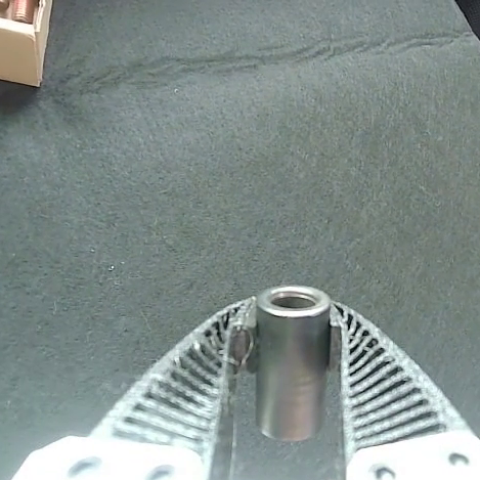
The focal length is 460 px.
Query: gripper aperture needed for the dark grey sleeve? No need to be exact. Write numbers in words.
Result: twenty millimetres
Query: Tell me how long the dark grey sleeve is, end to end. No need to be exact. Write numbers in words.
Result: forty-three millimetres
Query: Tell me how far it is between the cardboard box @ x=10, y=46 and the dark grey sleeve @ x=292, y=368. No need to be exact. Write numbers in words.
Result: two hundred twenty-five millimetres
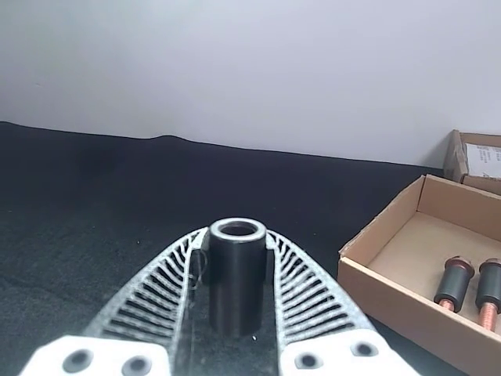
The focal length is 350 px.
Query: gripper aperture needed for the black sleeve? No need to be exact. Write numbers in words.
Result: nineteen millimetres
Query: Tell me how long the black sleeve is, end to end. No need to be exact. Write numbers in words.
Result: forty-two millimetres
